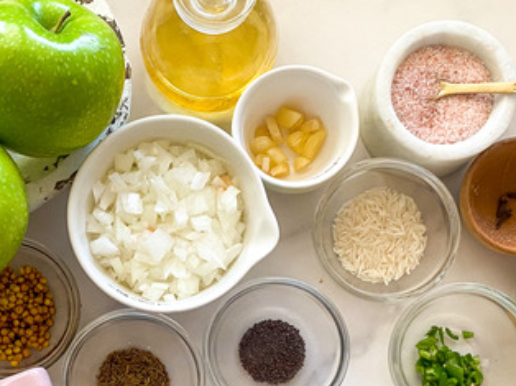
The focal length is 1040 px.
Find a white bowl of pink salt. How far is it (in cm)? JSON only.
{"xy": [419, 104], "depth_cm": 51.4}
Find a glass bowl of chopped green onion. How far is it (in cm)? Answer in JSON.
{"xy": [464, 355], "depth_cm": 54.1}
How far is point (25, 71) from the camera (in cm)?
43.4
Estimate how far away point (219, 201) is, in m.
0.500
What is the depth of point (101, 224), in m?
0.498
